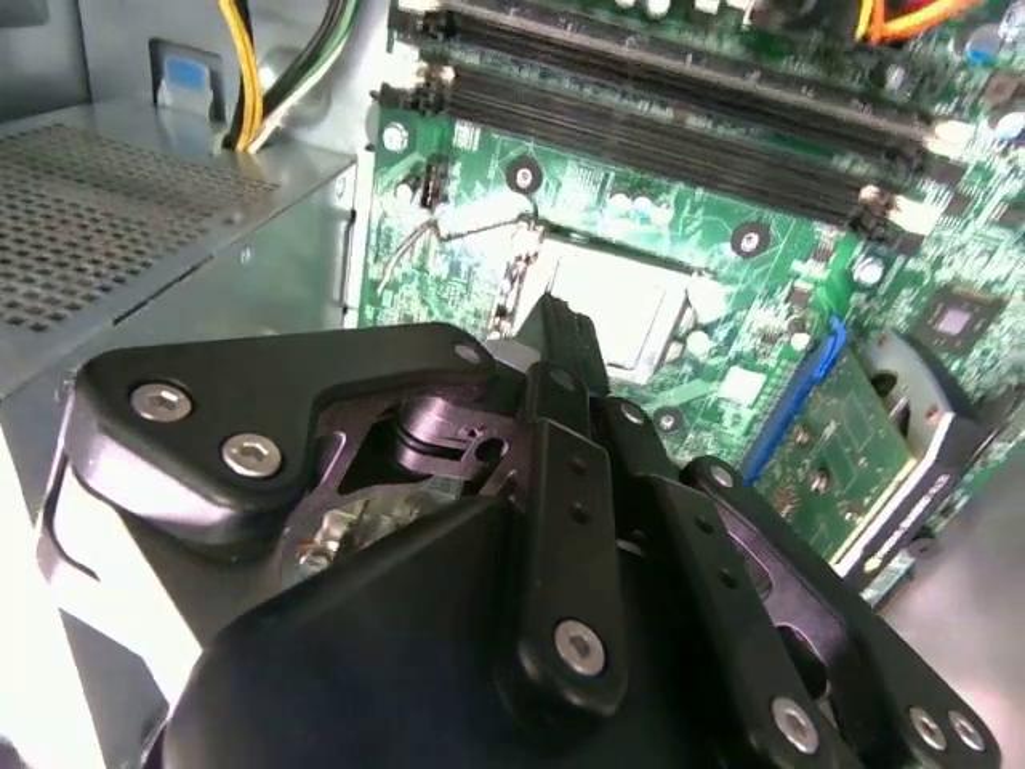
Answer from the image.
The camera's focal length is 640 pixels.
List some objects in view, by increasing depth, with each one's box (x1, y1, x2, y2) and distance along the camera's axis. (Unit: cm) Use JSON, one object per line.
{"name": "perforated metal drive cage", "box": [0, 125, 277, 333], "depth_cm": 14.8}
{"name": "black memory slot", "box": [392, 0, 926, 167], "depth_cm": 17.6}
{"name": "yellow cable", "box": [218, 0, 263, 149], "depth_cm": 17.8}
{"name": "green expansion card", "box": [758, 354, 914, 554], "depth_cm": 18.3}
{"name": "black cable", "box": [263, 0, 356, 115], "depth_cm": 18.5}
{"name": "black memory slot", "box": [445, 69, 866, 226], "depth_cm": 18.8}
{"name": "green computer motherboard", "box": [354, 0, 1025, 599], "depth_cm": 20.2}
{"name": "blue expansion slot", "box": [740, 314, 847, 485], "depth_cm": 20.6}

